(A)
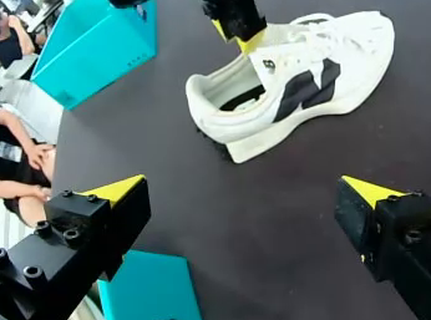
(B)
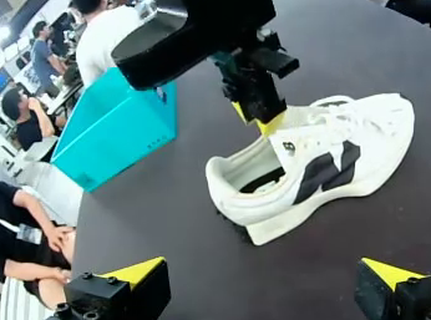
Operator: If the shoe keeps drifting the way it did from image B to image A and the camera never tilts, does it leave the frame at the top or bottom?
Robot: top
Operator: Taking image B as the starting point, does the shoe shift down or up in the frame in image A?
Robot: up
